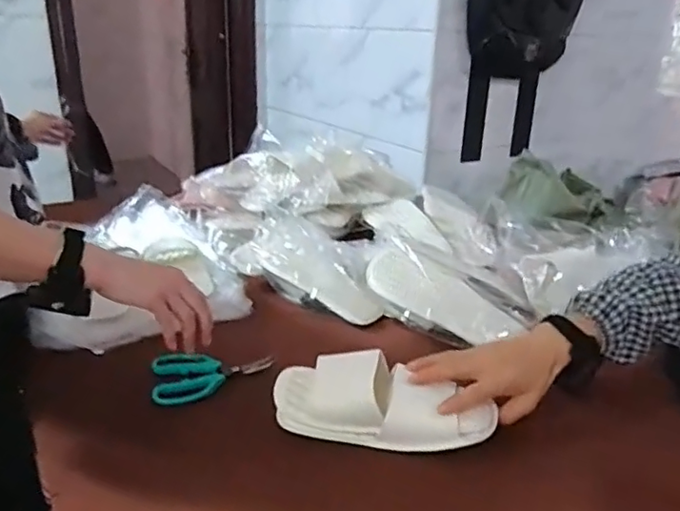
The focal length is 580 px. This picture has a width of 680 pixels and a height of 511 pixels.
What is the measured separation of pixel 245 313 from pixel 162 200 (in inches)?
16.41

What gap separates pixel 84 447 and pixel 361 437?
0.28 m

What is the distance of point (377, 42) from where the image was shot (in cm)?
234.0

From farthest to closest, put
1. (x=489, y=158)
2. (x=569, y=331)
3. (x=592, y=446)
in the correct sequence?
(x=489, y=158) → (x=569, y=331) → (x=592, y=446)

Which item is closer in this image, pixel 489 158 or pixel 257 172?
pixel 257 172

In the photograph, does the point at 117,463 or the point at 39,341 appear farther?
the point at 39,341

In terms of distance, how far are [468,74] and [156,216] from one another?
4.639 ft

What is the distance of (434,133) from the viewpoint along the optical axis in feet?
7.11

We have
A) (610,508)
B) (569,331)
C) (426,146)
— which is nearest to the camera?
(610,508)

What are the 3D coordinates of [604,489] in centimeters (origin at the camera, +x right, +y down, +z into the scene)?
(25.7, 22.8, 56.0)

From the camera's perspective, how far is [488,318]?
2.661 feet

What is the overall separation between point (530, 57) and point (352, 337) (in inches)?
66.75

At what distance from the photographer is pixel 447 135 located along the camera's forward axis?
2216 mm

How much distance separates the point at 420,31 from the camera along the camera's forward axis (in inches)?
81.72

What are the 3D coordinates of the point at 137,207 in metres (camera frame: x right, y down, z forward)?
(-0.409, -0.097, 1.162)

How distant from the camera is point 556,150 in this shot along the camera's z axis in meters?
2.73

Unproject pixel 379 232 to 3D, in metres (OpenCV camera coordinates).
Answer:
(0.068, -0.040, 0.984)

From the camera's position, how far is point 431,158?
2.21m

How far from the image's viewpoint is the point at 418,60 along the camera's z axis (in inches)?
83.17

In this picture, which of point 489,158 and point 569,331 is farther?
point 489,158

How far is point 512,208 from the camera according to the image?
191.1 centimetres

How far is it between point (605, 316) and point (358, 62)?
2.05 metres

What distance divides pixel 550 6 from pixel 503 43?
8.03 inches
